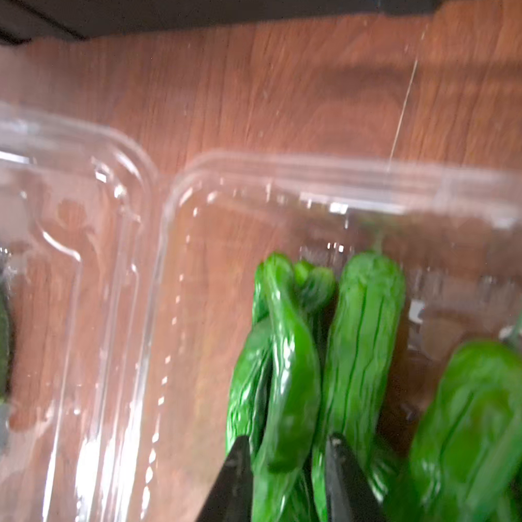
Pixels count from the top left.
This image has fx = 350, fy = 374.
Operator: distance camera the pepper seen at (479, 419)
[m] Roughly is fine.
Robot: 0.08 metres.
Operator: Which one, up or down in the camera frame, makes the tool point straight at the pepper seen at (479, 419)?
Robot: Up.
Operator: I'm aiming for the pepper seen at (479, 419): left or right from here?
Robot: Right.
